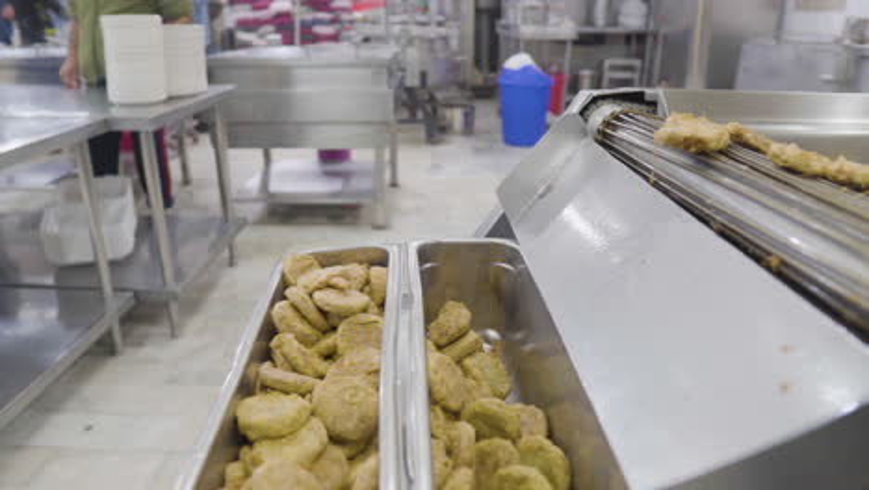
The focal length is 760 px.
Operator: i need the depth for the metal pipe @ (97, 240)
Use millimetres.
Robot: 2898
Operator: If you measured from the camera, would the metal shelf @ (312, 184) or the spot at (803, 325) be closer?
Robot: spot at (803, 325)
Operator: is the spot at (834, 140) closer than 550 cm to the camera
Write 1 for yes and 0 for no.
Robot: 1
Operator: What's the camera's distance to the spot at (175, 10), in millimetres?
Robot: 3715
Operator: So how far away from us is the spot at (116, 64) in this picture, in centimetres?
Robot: 302.0
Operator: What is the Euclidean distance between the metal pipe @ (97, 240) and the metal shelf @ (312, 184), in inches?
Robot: 75.9
